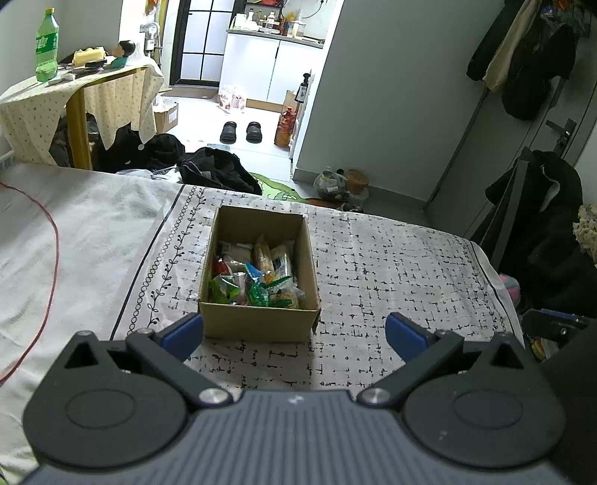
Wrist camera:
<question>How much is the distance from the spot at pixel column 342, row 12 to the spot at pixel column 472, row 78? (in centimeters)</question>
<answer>76.4</answer>
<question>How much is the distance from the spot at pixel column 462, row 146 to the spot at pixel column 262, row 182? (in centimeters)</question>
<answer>124.4</answer>
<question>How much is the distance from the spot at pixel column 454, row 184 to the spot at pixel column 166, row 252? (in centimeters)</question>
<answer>160.4</answer>
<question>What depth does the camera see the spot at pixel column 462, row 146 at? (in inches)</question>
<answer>54.7</answer>
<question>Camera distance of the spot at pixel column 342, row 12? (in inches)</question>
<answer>37.4</answer>
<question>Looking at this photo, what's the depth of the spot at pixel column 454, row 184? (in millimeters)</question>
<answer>1457</answer>
